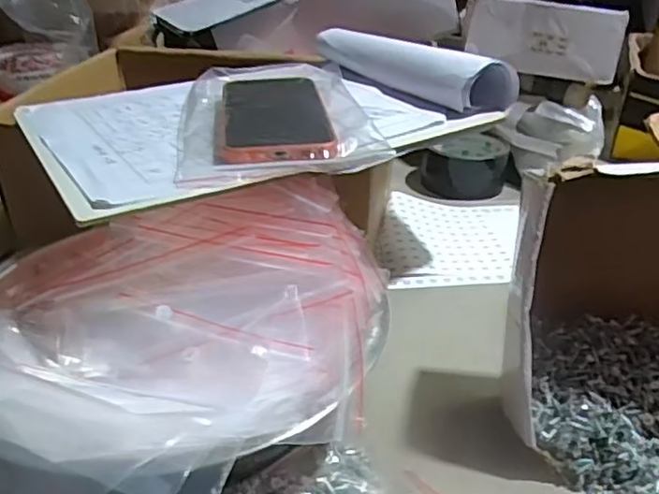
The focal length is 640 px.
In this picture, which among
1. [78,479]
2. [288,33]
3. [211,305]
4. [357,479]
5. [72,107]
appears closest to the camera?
[78,479]

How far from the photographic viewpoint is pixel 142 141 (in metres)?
0.449

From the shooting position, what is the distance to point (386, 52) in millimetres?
542

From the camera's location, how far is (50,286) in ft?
1.346

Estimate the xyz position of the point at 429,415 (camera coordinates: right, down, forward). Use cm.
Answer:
(6.4, 10.9, 41.4)

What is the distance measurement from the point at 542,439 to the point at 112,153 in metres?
0.321

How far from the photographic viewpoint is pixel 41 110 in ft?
1.642

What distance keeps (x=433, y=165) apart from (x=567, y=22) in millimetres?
193

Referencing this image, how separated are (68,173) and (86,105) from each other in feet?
0.460

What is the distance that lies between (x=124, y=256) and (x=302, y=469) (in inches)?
7.06

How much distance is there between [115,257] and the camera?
1.374 feet

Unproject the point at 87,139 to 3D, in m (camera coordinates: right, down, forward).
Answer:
(-0.168, -0.075, 0.446)

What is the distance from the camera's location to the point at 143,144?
445 millimetres

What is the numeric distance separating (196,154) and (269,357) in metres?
0.144

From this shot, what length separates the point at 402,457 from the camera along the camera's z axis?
0.371 m

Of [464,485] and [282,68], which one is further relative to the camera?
[282,68]

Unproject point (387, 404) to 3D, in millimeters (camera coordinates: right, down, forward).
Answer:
(37, 100, 408)

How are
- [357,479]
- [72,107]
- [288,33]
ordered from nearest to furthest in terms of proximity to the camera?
[357,479], [72,107], [288,33]

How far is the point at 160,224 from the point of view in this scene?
0.423 metres

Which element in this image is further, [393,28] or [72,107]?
[393,28]

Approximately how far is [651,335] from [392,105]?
0.259 meters

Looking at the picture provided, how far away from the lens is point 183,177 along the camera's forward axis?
395mm

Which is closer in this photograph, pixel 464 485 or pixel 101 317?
pixel 464 485
